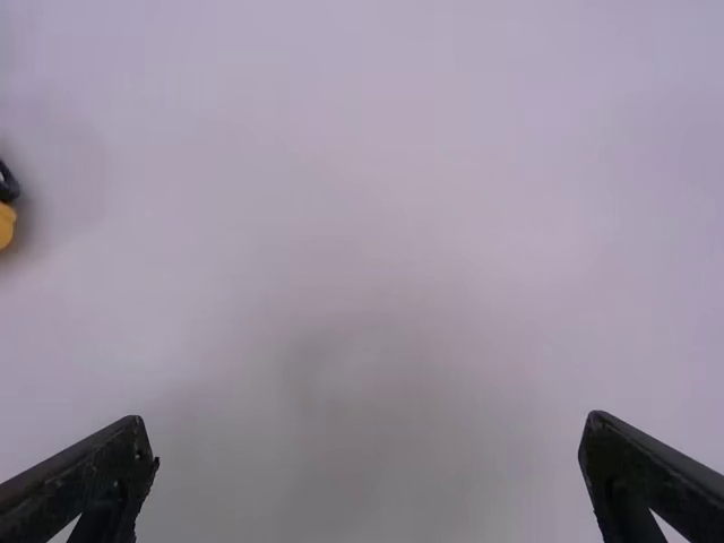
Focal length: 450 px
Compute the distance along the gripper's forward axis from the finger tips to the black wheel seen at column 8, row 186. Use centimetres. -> 4.9 cm
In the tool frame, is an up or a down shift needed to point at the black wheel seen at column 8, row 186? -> up
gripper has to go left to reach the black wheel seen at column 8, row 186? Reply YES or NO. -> YES
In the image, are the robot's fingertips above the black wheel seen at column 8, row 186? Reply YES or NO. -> NO
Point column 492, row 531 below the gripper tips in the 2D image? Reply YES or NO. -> YES
